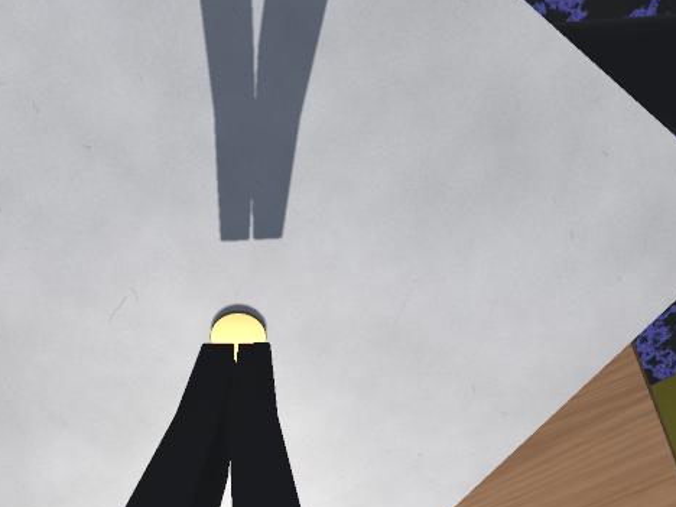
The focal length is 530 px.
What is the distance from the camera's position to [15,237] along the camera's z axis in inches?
5.91

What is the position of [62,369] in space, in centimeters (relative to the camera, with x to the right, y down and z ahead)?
(-9.3, 3.9, 16.9)

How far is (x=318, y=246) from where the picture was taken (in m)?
0.164

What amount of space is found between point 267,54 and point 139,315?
0.090 m

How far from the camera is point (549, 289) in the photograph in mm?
181

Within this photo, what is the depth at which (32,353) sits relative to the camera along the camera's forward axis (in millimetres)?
165

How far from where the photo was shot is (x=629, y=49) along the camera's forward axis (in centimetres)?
44.6

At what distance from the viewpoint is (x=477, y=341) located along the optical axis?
18.5 centimetres

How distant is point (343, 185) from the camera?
0.158 metres

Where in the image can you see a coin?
[237,328]

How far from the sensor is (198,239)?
0.158m

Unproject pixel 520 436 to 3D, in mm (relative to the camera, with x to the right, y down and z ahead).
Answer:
(66, 67, 203)
